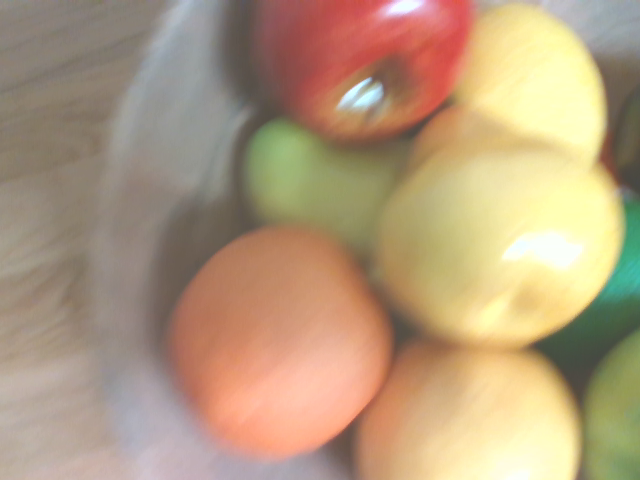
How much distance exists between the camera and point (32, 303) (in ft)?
1.126

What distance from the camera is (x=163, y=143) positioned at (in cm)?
25.0

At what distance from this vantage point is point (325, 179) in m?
0.247

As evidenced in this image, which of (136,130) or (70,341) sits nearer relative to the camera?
(136,130)

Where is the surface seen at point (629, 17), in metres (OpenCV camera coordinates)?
(0.143, -0.104, 0.282)

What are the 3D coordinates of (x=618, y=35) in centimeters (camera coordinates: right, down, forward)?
(13.9, -9.6, 28.4)

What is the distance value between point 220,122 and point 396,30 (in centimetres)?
8.7

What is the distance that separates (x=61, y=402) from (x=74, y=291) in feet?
0.202

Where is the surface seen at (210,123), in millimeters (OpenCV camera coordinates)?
(-46, -50, 259)

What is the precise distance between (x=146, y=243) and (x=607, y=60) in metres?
0.225

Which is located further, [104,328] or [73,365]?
[73,365]

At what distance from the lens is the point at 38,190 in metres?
0.348

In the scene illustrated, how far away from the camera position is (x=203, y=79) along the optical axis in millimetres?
251

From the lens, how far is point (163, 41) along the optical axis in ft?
0.782

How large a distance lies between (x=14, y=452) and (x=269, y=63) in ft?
0.853

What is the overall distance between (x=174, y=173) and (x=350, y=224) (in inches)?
3.06

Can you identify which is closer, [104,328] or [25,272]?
[104,328]

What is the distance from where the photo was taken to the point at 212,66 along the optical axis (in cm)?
25.1

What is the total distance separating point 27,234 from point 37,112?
0.229 ft

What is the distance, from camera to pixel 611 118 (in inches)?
11.14

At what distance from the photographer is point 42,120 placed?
348 millimetres
